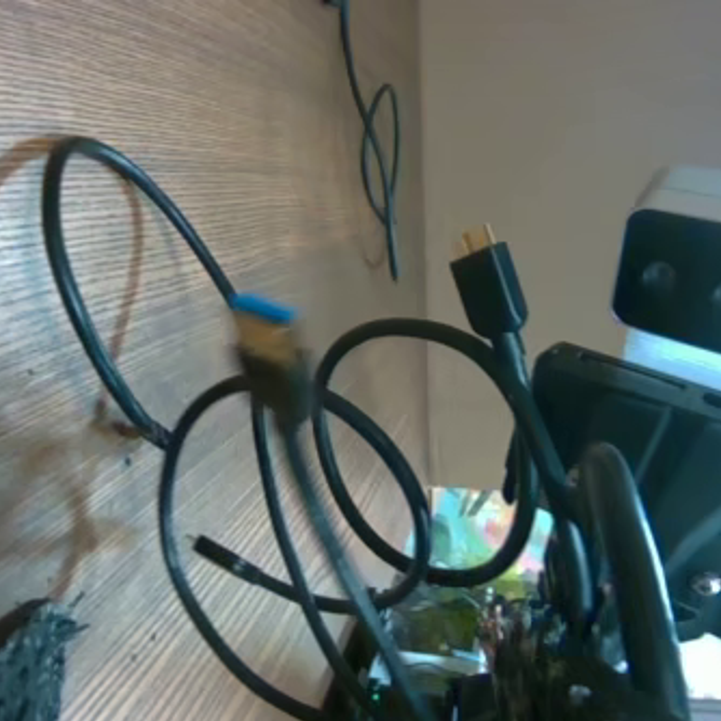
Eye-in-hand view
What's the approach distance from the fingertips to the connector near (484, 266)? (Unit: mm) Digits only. 83
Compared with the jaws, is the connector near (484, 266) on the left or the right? right
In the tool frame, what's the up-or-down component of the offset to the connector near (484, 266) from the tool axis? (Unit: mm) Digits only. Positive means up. 28
